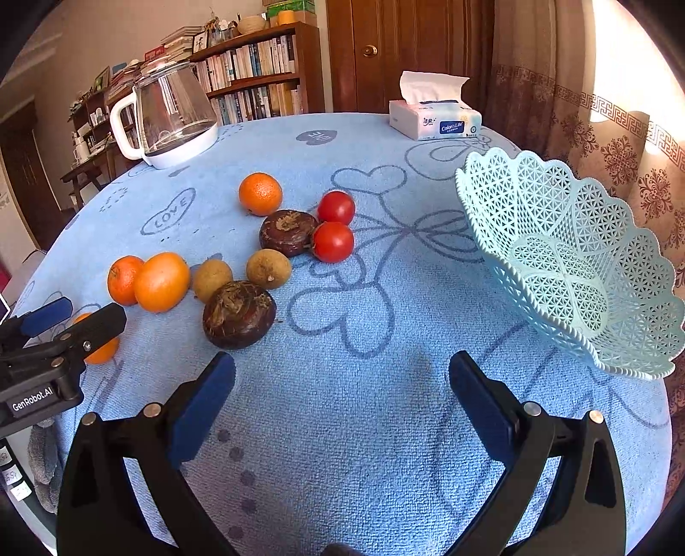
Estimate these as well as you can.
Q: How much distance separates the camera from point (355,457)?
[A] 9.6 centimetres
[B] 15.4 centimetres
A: [A]
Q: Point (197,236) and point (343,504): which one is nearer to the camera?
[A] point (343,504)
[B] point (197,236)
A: [A]
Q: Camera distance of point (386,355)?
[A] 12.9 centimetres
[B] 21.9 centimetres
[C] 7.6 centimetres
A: [A]
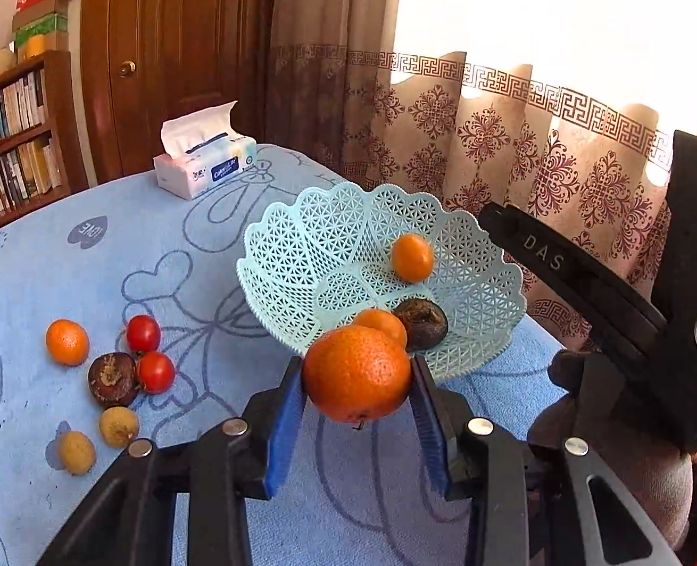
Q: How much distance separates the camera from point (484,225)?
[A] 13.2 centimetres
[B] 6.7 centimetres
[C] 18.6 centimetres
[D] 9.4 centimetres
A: [C]
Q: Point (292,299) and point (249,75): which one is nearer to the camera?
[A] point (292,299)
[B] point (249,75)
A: [A]
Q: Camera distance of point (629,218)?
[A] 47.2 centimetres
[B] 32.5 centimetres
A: [B]
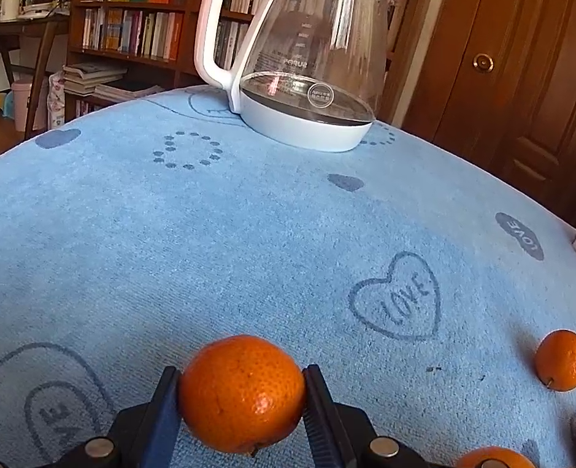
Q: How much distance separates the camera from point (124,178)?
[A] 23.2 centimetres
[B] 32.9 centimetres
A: [A]
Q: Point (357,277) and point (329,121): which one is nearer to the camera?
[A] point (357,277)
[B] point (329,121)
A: [A]
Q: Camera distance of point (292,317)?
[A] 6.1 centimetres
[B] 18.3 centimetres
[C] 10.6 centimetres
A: [B]
